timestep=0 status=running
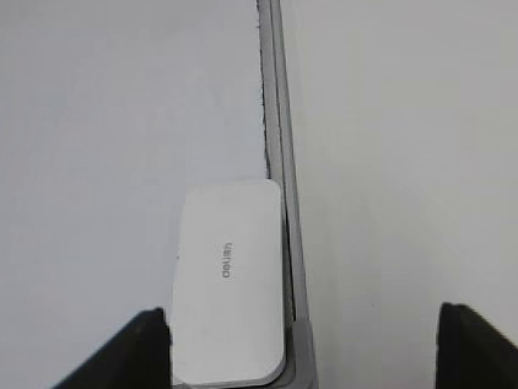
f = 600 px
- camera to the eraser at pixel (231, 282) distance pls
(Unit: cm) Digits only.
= 32.6
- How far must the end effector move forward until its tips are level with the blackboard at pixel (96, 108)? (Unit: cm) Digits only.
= 36.3
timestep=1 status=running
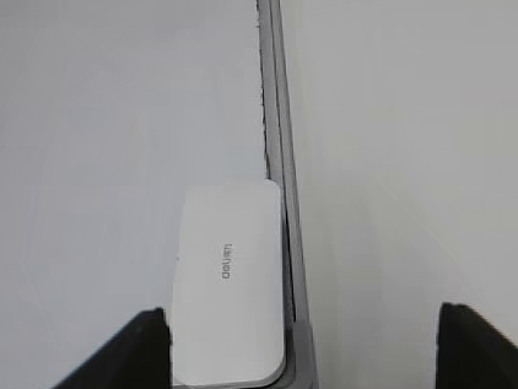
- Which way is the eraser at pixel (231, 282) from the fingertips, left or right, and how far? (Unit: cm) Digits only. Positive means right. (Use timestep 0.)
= -3.4
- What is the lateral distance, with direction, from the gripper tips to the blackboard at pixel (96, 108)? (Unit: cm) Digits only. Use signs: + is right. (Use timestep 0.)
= -15.0
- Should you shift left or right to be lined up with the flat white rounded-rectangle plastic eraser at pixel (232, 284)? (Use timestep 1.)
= left
